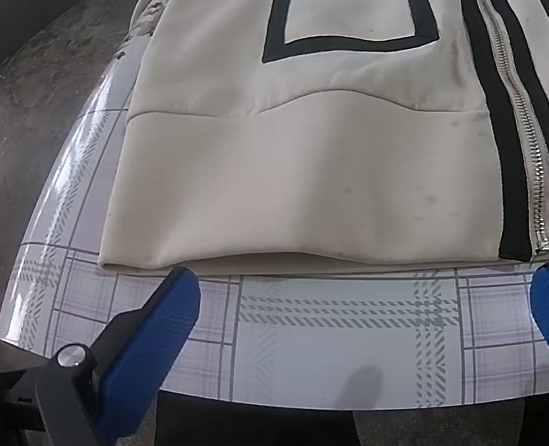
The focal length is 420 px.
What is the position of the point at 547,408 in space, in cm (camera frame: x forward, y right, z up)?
(22.5, 18.0, -14.2)

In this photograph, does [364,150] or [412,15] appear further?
[412,15]

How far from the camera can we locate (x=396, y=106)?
20.1 cm

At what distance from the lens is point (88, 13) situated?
1.205 metres

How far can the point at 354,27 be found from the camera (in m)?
0.244

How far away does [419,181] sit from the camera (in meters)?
0.188

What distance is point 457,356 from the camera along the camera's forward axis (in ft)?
0.537

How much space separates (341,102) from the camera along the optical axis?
20.3cm

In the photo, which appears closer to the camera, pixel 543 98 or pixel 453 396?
pixel 453 396

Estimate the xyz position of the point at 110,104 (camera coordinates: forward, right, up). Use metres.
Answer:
(0.265, -0.118, 0.076)

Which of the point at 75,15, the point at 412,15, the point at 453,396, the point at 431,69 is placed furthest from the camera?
the point at 75,15

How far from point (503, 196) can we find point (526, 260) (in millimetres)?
33

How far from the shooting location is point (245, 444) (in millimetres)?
244

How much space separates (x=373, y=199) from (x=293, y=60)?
0.103 m

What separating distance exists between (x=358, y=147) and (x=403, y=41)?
9.1 centimetres

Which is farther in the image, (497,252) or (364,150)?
(364,150)

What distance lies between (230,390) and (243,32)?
0.213 m

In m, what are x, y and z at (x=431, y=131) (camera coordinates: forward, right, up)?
(0.197, 0.080, 0.046)

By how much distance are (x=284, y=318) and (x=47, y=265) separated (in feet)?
0.465

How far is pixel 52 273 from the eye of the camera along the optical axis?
0.213 metres

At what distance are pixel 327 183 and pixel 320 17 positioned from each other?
13.5 centimetres

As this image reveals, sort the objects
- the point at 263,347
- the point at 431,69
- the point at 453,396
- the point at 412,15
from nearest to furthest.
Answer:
the point at 453,396
the point at 263,347
the point at 431,69
the point at 412,15

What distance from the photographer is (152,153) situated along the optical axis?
0.220 m
